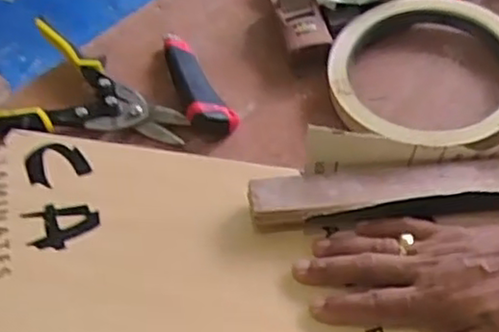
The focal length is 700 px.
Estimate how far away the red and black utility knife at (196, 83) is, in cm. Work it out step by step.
Edge pixels: (163, 39), (229, 135)
True size across the line of sight: about 11.6 cm
Apparent size = sqrt((229 - 163)^2 + (135 - 39)^2) = 116 px
Depth = focal length * true size / apparent size = 700 * 11.6 / 116 = 70.0 cm
